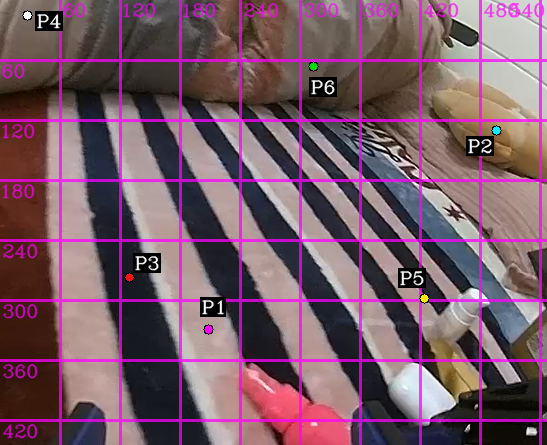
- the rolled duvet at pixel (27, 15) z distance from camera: 32.2 centimeters
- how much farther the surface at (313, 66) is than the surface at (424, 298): 19.8 centimeters
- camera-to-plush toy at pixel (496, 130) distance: 55.8 centimeters
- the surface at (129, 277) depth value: 25.2 centimeters
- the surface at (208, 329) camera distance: 24.2 centimeters
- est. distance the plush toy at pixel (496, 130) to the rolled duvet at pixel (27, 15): 61.7 centimeters
